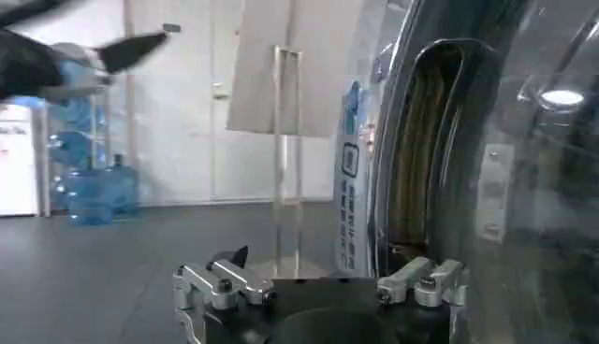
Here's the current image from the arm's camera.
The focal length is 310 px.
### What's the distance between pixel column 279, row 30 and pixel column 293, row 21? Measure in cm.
8.6 cm

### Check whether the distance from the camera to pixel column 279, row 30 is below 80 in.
yes

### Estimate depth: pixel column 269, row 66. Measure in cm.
145.3 cm

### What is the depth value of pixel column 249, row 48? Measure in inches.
54.5 in

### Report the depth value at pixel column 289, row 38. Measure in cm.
147.3 cm

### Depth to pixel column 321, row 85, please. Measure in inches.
64.9 in

